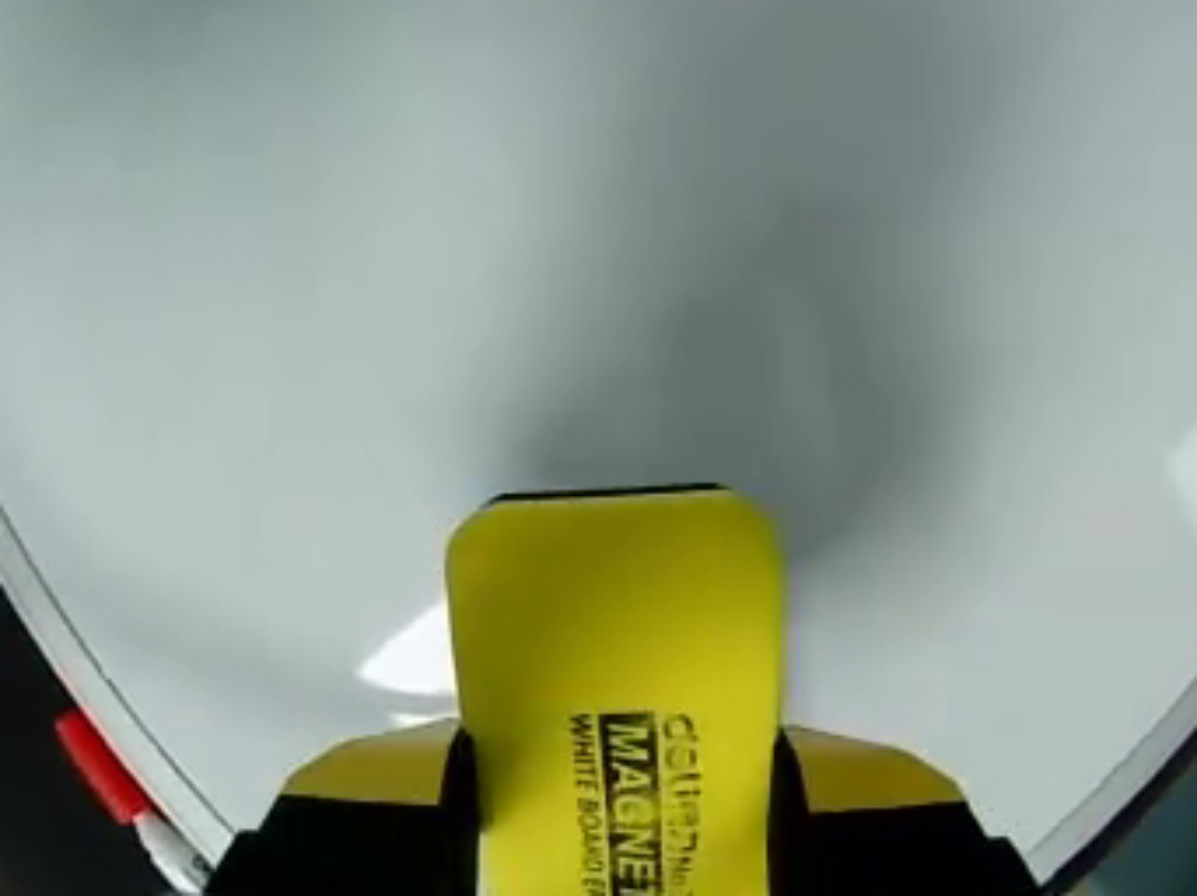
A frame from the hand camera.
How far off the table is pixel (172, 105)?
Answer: 0.0 centimeters
